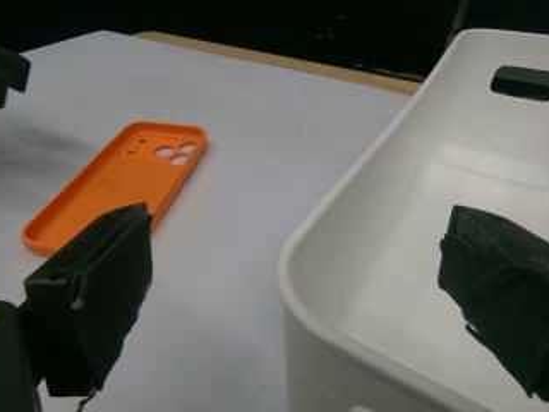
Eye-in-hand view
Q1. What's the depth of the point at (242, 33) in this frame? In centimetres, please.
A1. 158.2

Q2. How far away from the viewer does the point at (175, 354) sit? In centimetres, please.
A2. 17.4

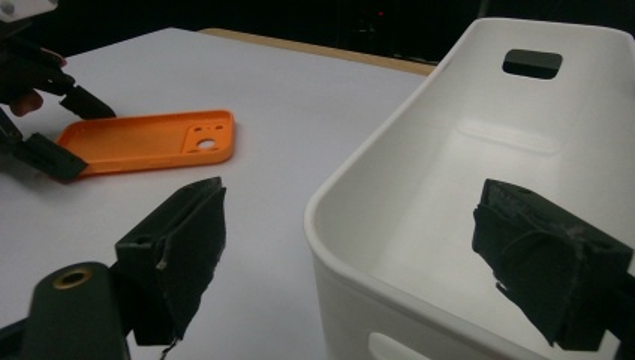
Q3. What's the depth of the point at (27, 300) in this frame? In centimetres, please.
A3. 18.1

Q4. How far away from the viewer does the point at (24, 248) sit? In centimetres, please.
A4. 21.1

